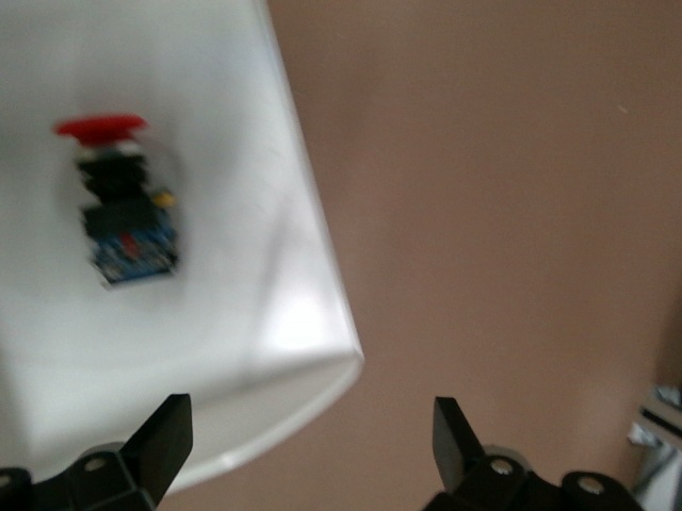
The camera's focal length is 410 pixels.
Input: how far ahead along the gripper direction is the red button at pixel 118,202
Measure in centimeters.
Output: Approx. 6.6 cm.
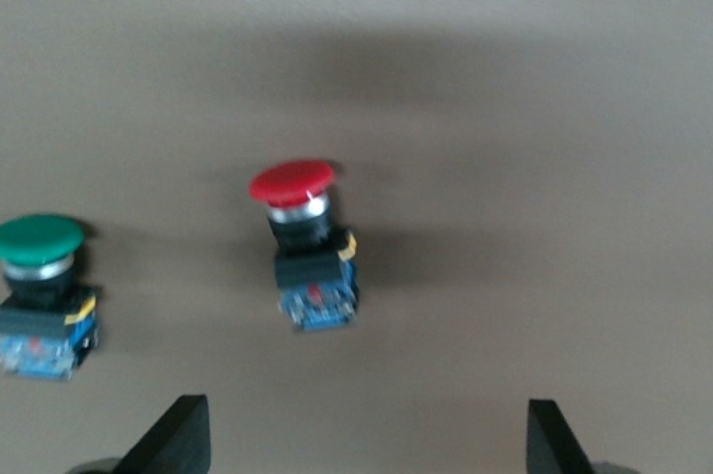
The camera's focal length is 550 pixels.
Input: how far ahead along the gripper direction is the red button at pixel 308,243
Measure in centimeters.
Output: Approx. 9.2 cm.
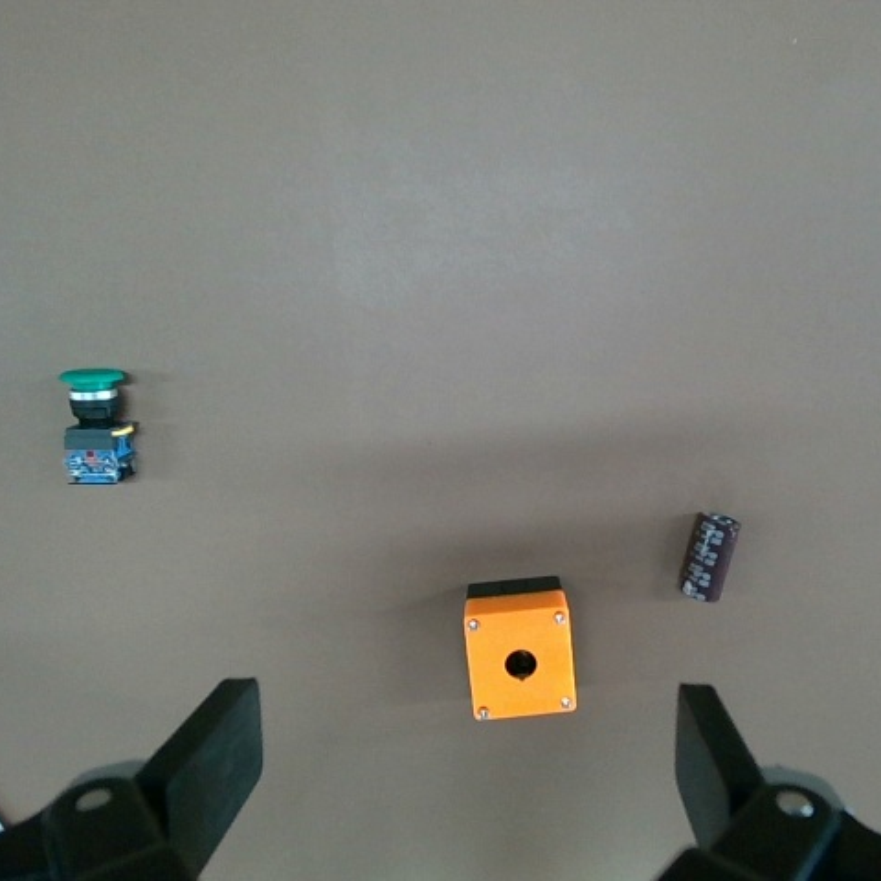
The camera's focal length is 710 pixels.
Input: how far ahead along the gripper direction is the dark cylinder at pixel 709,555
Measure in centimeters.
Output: Approx. 35.1 cm.
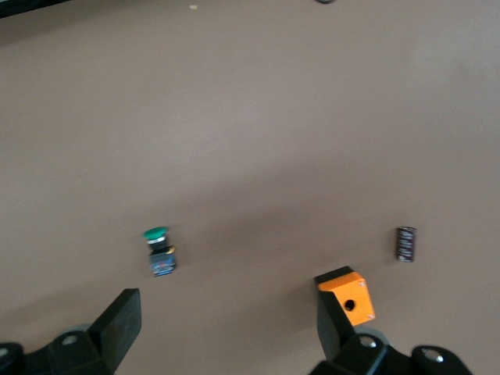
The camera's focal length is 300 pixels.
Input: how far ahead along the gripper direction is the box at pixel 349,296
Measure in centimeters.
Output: Approx. 33.0 cm.
